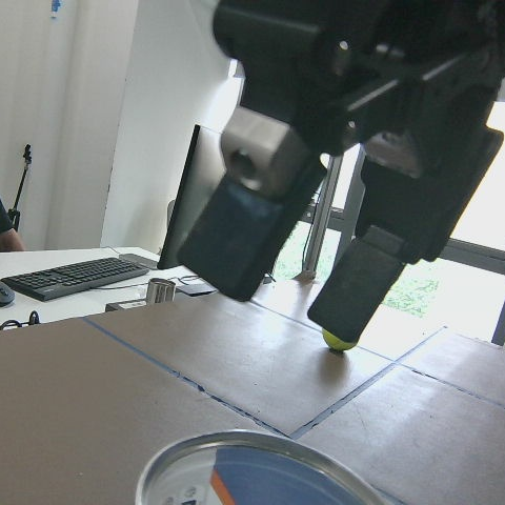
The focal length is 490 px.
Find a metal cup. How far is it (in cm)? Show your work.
Pixel: (160, 291)
Edges: (146, 290), (174, 290)
Size in the image = 174 - 146 = 28 px
Actual size: about 5.6 cm
Distance = focal length * actual size / size in the image = 490 * 5.6 / 28 = 98.0 cm
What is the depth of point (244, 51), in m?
0.146
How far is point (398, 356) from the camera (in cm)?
92.5
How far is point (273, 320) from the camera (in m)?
0.987
